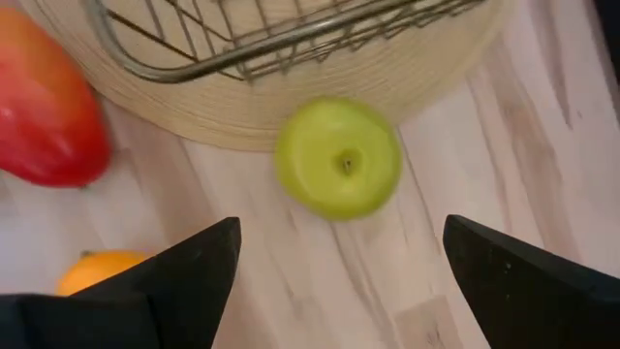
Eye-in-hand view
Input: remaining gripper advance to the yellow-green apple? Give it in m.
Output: 0.072 m from the fingertips.
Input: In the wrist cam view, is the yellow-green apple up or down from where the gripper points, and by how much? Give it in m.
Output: Just 0.010 m up.
